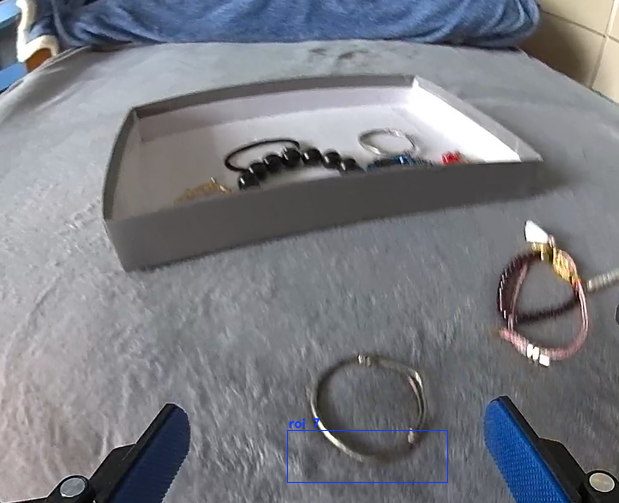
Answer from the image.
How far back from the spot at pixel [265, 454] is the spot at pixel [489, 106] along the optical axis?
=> It's 32.4 cm farther away.
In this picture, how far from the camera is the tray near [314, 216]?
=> 21.1 cm, roughly.
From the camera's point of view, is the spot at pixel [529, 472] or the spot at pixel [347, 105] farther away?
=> The farther one is the spot at pixel [347, 105].
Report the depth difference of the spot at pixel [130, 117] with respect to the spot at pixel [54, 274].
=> 9.7 cm more distance.
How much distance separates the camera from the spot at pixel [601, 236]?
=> Somewhere near 23.5 cm.
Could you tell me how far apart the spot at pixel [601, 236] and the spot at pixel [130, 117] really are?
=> It comes to 40.3 cm.
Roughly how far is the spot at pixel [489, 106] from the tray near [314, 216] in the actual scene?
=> Looks like 38.4 cm.
